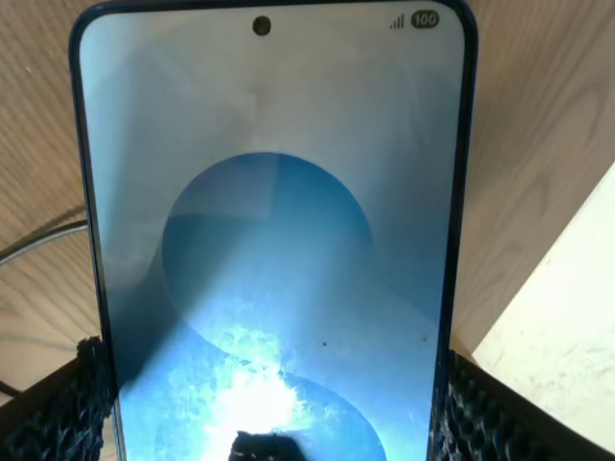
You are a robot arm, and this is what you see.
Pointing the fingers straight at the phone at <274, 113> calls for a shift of 0.1 cm to the right and 5.9 cm up.
